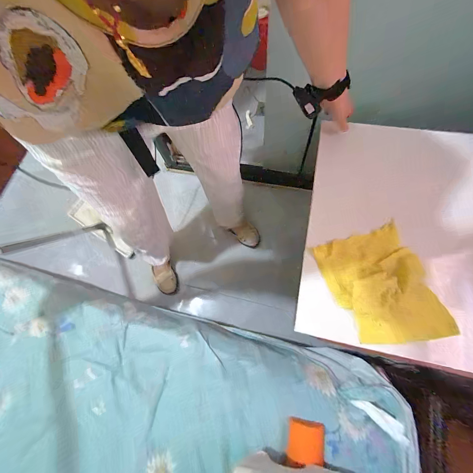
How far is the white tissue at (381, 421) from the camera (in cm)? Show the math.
Opposite edges: (353, 399), (407, 445)
True span ~ 14.7 cm
Apparent span = sqrt((407 - 353)**2 + (445 - 399)**2) = 71 px
Focal length ~ 240 px
Depth = focal length * true span / apparent span = 240 * 14.7 / 71 = 49.7 cm
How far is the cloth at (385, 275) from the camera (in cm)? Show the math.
Opposite edges: (312, 249), (459, 334)
True span ~ 35.1 cm
Apparent span = sqrt((459 - 312)**2 + (334 - 249)**2) = 170 px
Depth = focal length * true span / apparent span = 240 * 35.1 / 170 = 49.6 cm
